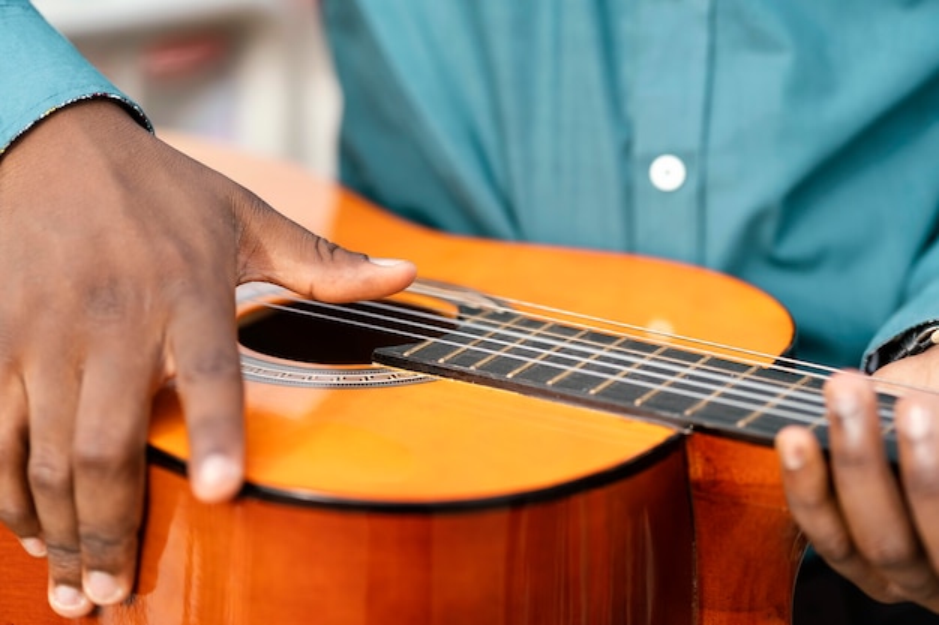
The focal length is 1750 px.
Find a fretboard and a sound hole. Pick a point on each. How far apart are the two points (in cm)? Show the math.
Fretboard: at (626, 376), depth ≈ 63.3 cm
Sound hole: at (338, 330), depth ≈ 70.2 cm
Offset in the image plane ≈ 11.0 cm
Depth offset = 70.2 - 63.3 = 6.9 cm
Distance = √(offset in the image plane² + depth offset²) = √(11.0² + 6.9²) = 13.0 cm
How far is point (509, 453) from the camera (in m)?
0.581
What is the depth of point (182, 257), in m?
0.612
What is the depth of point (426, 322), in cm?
70.2
